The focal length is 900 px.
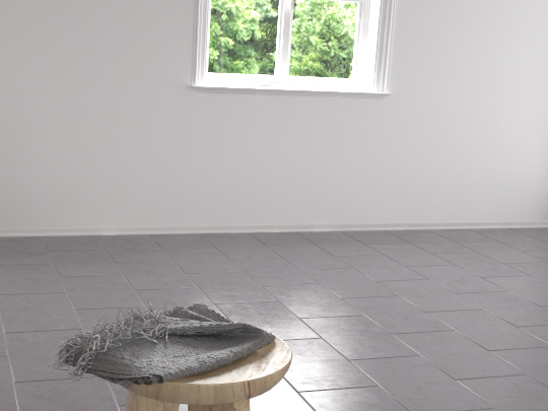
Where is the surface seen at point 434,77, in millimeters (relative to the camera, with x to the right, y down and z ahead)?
(990, -785, 5633)

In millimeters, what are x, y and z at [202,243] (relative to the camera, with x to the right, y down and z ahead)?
(-404, 212, 5061)

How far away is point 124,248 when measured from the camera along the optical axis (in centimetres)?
483

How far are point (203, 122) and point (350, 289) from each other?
146cm

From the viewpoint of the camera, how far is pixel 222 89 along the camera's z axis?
16.9 feet

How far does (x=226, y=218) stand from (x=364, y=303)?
148 centimetres

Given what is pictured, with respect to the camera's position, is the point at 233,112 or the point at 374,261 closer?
the point at 374,261

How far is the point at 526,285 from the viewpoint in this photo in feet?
15.1

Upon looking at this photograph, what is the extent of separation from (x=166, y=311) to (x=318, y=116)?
335cm

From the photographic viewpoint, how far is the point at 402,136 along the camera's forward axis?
564 centimetres

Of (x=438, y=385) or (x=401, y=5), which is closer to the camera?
(x=438, y=385)

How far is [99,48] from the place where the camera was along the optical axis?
4.90m

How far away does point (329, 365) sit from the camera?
10.8ft

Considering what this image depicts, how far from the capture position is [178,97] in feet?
16.7

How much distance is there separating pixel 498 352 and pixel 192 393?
205cm

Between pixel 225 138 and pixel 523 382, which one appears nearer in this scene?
pixel 523 382

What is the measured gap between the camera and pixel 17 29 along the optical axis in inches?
187

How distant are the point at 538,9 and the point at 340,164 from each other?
63.5 inches

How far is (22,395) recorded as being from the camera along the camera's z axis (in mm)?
2834

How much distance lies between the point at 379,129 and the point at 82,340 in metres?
3.85

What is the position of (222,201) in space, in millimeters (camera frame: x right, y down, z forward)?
(-304, -23, 5315)

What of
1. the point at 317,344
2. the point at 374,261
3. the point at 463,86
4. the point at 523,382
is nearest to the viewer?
the point at 523,382

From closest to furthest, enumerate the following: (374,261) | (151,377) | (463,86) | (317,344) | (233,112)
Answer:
(151,377) < (317,344) < (374,261) < (233,112) < (463,86)
